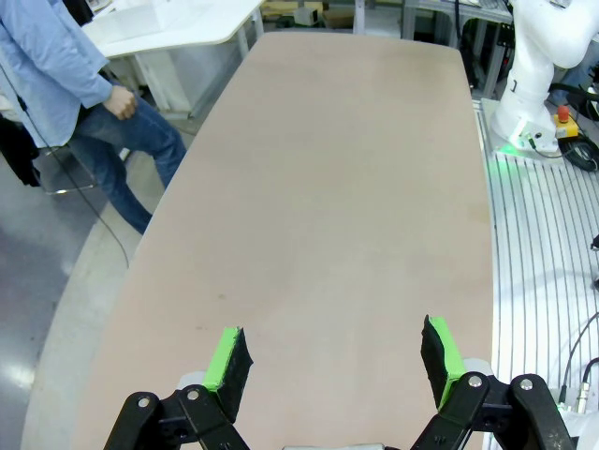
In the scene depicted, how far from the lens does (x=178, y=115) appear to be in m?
2.331

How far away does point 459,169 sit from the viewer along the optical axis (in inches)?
23.39

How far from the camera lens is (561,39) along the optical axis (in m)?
0.486

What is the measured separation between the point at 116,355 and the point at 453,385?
0.529 m

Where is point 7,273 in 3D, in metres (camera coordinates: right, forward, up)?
(-1.980, 1.672, -0.289)

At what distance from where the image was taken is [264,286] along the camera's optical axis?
50.8 centimetres

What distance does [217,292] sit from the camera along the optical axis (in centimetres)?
51.1

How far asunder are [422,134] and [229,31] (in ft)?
2.641

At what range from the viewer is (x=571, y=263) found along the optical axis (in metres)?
0.598

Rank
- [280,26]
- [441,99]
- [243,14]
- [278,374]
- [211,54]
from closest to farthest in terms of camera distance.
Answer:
[278,374]
[441,99]
[243,14]
[211,54]
[280,26]

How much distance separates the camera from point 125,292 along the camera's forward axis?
52.5 centimetres

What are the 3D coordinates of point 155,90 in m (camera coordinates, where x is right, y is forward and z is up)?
(-1.100, 2.283, 1.067)

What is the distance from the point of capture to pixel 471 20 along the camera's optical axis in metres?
1.970

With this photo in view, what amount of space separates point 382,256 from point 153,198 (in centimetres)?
161.8

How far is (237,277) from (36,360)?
169.1 centimetres

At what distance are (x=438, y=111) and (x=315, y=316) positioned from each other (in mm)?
530

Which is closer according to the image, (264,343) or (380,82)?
(264,343)

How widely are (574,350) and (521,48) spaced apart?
2.305 ft

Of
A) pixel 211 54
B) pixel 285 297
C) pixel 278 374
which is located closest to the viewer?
pixel 278 374

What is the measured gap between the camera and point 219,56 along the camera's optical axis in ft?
7.832

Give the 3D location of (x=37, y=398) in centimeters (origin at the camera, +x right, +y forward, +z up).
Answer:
(-137.6, 123.2, -88.2)

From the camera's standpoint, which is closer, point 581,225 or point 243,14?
point 581,225

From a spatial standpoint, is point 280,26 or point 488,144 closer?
point 488,144
